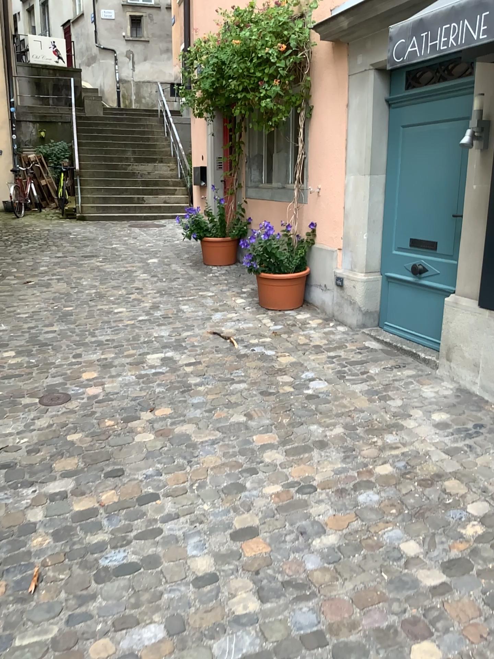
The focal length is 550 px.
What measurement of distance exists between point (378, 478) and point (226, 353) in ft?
5.91

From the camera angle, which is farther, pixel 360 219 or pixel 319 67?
pixel 319 67

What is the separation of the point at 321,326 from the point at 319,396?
4.41 feet

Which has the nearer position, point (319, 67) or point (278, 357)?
point (278, 357)

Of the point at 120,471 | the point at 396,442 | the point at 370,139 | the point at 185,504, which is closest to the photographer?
the point at 185,504

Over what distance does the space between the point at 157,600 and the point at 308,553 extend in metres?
0.60

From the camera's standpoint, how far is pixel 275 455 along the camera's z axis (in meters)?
2.83

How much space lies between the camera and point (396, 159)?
4.25 m

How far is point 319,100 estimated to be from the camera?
493 centimetres

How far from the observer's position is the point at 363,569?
2.07 meters

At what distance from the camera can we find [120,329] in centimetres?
464

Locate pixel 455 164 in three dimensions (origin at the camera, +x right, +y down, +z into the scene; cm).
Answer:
(141, -106, 370)

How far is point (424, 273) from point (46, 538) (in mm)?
3083

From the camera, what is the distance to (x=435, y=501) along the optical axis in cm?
244

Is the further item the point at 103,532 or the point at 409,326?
the point at 409,326

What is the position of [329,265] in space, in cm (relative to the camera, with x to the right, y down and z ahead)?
(75, -51, 494)

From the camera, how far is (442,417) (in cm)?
318

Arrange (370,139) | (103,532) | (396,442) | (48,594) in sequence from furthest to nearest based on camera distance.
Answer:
(370,139), (396,442), (103,532), (48,594)

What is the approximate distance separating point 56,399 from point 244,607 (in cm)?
198

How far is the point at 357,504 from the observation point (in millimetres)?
2439

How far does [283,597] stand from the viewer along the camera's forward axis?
1954mm

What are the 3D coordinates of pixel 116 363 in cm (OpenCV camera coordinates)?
(-94, 29, 397)

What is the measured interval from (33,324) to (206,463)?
2.64 metres
